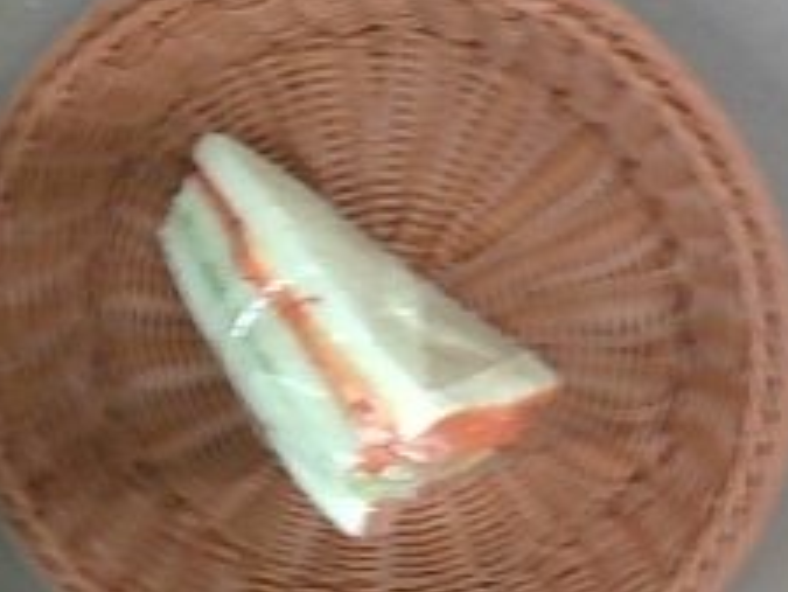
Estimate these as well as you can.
Q1. A case fits the sandwich snugly. Would there be room to spare if the basket at pixel (x=628, y=124) were put in it instead?
A1. no

Q2. If a robot planned a grasp for the sandwich assuming it was the size of the basket at pixel (x=628, y=124), would it overestimate or underestimate the object's width?
A2. overestimate

